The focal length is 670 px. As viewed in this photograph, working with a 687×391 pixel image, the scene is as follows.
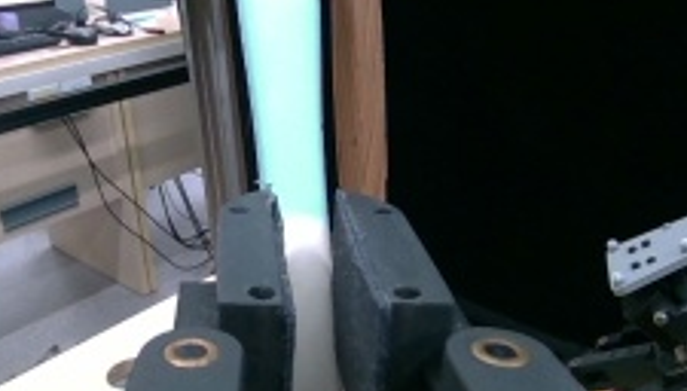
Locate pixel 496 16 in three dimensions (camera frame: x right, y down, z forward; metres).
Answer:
(0.271, -0.326, 1.278)

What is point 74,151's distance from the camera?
62.42 inches

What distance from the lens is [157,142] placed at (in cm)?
175.9

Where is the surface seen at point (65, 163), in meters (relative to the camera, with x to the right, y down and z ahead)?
(-0.694, -0.081, 1.574)

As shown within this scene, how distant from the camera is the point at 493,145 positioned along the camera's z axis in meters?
1.369

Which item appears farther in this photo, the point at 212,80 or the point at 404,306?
the point at 212,80

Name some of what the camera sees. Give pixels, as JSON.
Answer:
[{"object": "teal silicone handle", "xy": [276, 59]}]

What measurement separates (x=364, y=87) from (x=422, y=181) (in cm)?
129.5

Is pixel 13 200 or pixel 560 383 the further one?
pixel 13 200

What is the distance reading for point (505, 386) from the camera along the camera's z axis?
0.221 feet

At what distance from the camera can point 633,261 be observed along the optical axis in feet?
1.190

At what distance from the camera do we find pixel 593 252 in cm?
130.4

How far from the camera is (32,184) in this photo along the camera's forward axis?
1519 mm

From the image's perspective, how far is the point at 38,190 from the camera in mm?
1534

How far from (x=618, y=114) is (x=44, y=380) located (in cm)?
99.8

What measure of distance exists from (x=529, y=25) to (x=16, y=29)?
1360mm

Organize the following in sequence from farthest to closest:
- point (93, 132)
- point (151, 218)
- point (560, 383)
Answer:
point (151, 218) > point (93, 132) > point (560, 383)

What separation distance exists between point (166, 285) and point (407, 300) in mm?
1890
